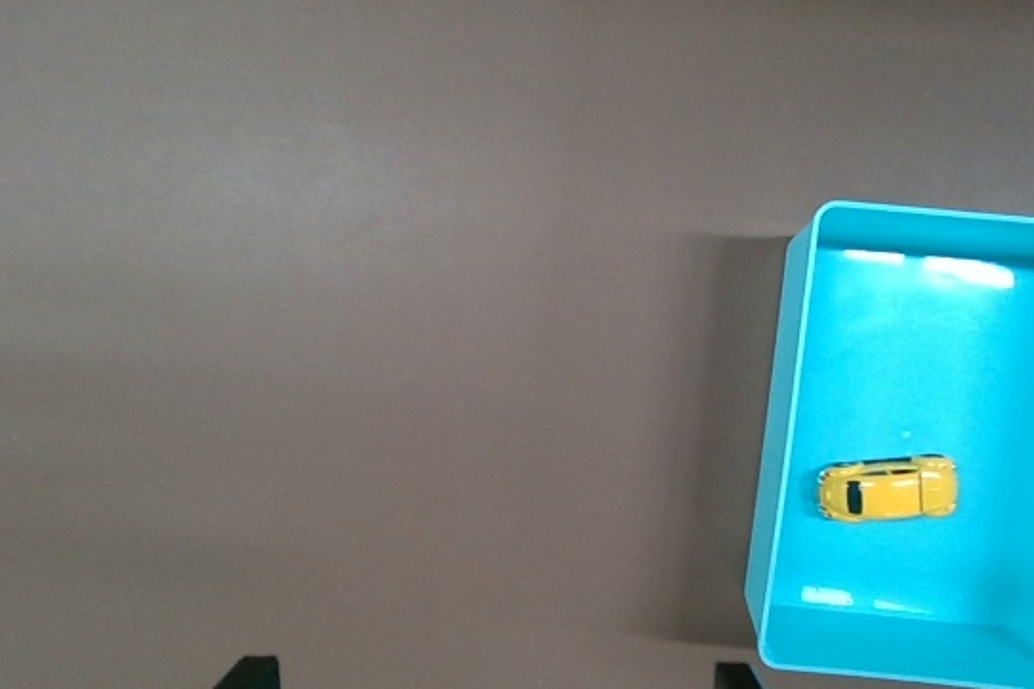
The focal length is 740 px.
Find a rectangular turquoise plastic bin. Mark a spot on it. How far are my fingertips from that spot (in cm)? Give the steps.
Where the fingertips would meet: at (503, 678), depth ≈ 16.4 cm
Rectangular turquoise plastic bin: at (977, 338), depth ≈ 57.8 cm
Ahead = object depth - fingertip depth = 57.8 - 16.4 = 41.4 cm
Right of the fingertips ≈ 34.7 cm
Down from the fingertips ≈ -11.6 cm
Total distance = √(ahead² + right² + down²) = √(41.4² + 34.7² + (-11.6)²) = 55.3 cm
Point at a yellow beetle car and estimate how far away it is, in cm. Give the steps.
Location: (888, 487)
Opposite edges: (818, 493), (957, 483)
Apparent span = √((957 - 818)² + (493 - 483)²) = 139 px
True span ≈ 10.3 cm
Depth = focal length × true span / apparent span = 740 × 10.3 / 139 = 54.8 cm
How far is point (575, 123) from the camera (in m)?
0.58
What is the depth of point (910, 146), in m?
0.57
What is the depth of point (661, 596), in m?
0.61
